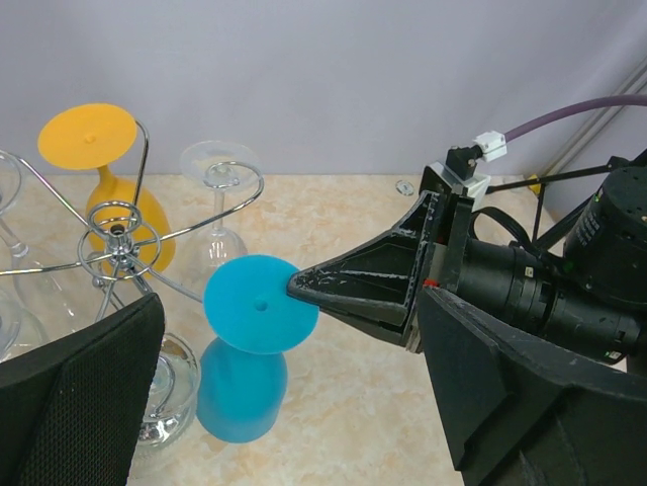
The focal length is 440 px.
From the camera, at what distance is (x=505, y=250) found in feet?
0.94

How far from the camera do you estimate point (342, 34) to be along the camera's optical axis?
0.65 m

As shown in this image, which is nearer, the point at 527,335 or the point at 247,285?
the point at 527,335

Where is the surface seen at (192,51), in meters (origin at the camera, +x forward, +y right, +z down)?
(0.603, -0.185, -0.270)

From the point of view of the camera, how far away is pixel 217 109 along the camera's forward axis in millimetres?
695

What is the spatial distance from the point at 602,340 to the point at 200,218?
24.13 inches

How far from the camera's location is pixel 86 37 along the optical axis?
54.6cm

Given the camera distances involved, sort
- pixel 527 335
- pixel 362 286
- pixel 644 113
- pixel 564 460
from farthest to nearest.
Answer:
pixel 644 113 > pixel 362 286 > pixel 527 335 > pixel 564 460

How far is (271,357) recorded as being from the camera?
1.109ft

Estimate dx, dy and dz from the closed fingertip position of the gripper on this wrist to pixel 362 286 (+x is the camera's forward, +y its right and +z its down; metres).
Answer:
(0.138, 0.034, 0.009)

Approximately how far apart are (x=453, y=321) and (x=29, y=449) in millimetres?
100

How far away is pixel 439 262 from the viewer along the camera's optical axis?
0.27 metres

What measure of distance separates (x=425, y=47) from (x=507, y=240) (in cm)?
43.0

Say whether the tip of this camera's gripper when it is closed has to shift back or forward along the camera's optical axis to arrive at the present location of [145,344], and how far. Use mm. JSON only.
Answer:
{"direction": "back", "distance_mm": 24}

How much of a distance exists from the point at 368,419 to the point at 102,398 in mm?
571

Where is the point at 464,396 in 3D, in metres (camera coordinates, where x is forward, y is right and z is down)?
(0.114, 0.036, 0.039)

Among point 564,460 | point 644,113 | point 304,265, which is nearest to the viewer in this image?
point 564,460

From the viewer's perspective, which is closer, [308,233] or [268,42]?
[268,42]

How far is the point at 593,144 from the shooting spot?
3.175ft

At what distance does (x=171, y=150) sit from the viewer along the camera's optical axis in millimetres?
735

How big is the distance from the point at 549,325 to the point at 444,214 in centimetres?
9.2

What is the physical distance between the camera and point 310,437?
1.895ft

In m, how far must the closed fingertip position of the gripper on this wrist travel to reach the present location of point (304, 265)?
0.59

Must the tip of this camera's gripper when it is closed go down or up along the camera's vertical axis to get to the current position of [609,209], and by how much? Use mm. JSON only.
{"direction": "up", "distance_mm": 36}

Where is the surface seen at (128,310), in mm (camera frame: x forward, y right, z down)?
(120, -55, 19)

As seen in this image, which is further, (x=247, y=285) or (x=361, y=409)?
(x=361, y=409)

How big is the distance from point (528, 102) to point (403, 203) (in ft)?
1.01
